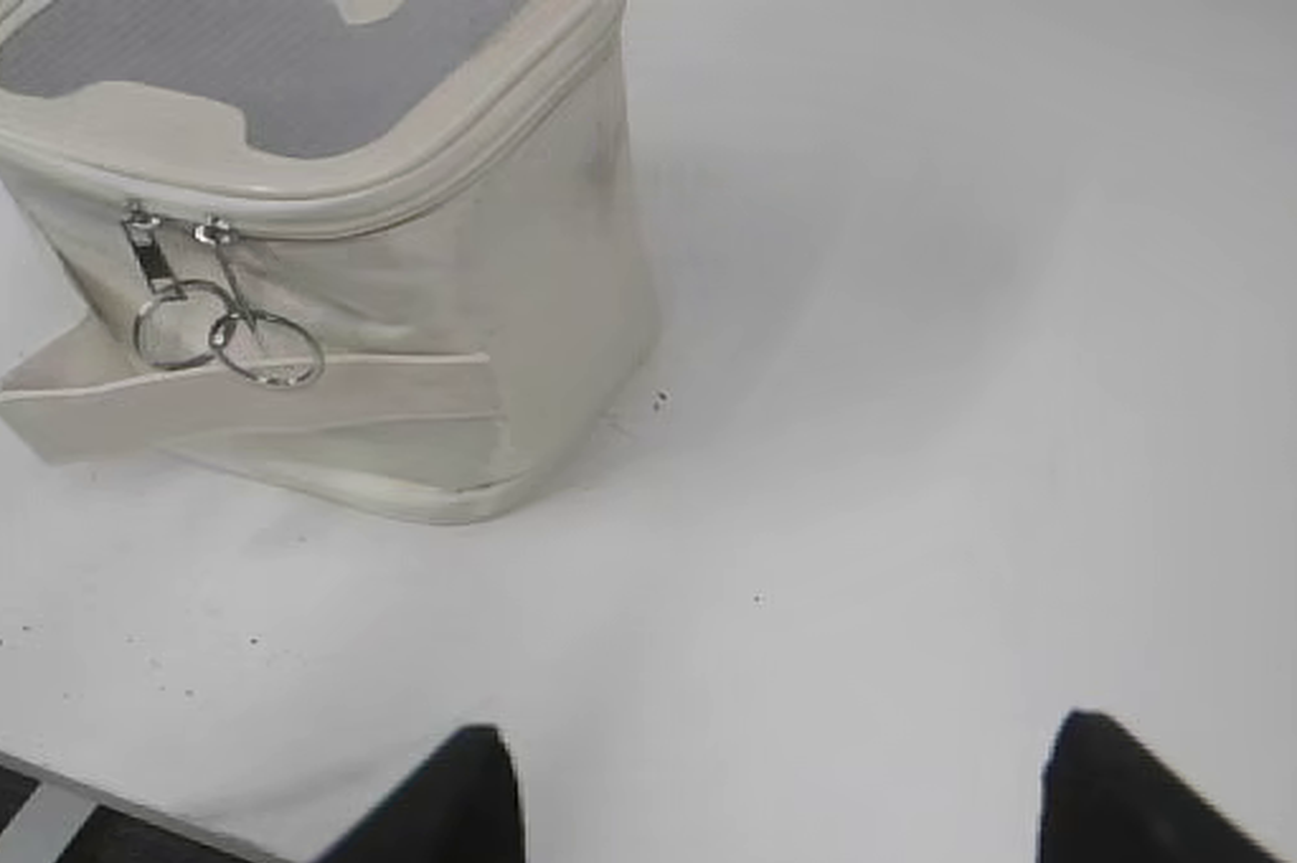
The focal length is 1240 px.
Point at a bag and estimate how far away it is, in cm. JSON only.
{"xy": [341, 222], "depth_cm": 31.7}
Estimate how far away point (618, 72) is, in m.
0.38
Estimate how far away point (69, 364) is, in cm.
36.5
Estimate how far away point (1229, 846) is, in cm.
9.3
